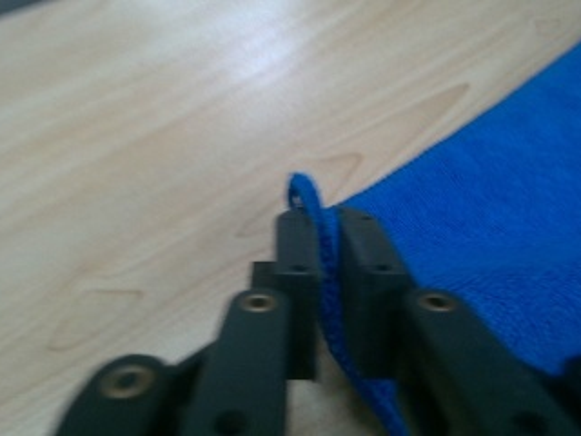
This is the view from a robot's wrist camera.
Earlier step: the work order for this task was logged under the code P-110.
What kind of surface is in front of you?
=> A light wood-grain surface
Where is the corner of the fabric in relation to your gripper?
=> The fabric's corner is pinched between the gripper's two fingers.
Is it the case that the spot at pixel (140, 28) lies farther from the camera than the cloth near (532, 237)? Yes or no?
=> Yes
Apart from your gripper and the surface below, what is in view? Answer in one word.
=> Cloth
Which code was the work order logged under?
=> P-110
